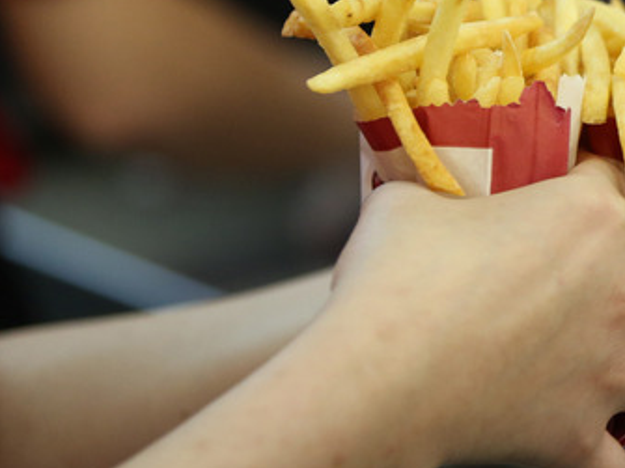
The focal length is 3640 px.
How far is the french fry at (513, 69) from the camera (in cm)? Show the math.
Opposite edges: (508, 32), (502, 105)
True span ≈ 2.2 cm
Span in the image = √((508 − 502)² + (105 − 32)²) = 73 px
Distance = focal length × true span ÷ span in the image = 3640 × 2.2 ÷ 73 = 109.7 cm
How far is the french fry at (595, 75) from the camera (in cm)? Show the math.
Opposite edges: (595, 26), (596, 124)
True span ≈ 3.0 cm
Span in the image = √((596 − 595)² + (124 − 26)²) = 98 px
Distance = focal length × true span ÷ span in the image = 3640 × 3.0 ÷ 98 = 111.4 cm
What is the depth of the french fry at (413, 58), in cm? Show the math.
Opposite edges: (307, 86), (539, 19)
True span ≈ 7.2 cm
Span in the image = √((539 − 307)² + (86 − 19)²) = 241 px
Distance = focal length × true span ÷ span in the image = 3640 × 7.2 ÷ 241 = 108.7 cm
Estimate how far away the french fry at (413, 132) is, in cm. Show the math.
Opposite edges: (382, 82), (450, 195)
True span ≈ 3.9 cm
Span in the image = √((450 − 382)² + (195 − 82)²) = 132 px
Distance = focal length × true span ÷ span in the image = 3640 × 3.9 ÷ 132 = 107.5 cm
